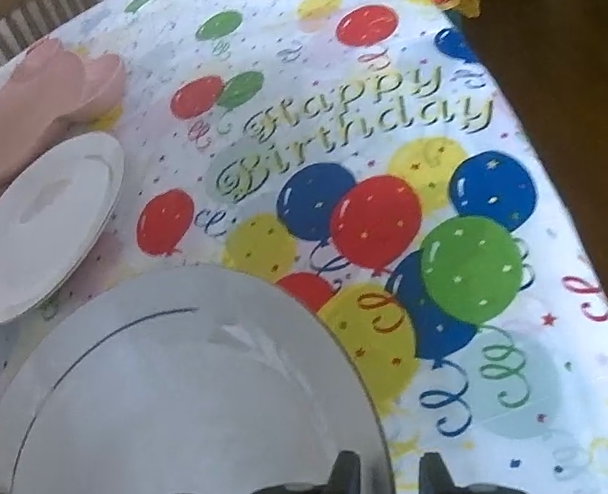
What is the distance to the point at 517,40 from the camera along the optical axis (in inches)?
57.22

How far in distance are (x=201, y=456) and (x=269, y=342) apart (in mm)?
51

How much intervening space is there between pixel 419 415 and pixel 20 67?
1.845 ft

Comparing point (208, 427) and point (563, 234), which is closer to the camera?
point (208, 427)

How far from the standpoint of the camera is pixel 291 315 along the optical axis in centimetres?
17.7

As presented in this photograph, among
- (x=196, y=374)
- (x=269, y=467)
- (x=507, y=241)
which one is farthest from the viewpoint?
(x=507, y=241)

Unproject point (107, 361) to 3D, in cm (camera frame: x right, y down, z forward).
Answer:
(-8.3, 4.4, 20.8)

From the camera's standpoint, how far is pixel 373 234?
24.6 centimetres

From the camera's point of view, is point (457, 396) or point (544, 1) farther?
point (544, 1)

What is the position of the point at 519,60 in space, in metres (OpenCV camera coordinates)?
(0.592, -0.562, 1.394)

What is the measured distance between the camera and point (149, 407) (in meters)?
0.20

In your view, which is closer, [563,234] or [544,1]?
[563,234]

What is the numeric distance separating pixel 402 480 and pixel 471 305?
0.08 meters

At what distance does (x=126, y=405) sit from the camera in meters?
0.20

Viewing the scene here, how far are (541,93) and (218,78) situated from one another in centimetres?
117.5

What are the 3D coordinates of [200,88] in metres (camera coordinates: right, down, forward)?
(-0.078, -0.118, 0.379)

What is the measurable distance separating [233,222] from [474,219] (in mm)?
124

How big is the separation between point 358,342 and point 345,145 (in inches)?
4.67

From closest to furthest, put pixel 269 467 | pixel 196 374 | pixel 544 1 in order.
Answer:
pixel 269 467
pixel 196 374
pixel 544 1

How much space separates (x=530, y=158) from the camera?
24.2 cm

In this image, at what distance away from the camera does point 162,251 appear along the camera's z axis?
290 mm

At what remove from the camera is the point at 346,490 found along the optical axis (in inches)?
3.78

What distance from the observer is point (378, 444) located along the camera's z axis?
0.457 feet
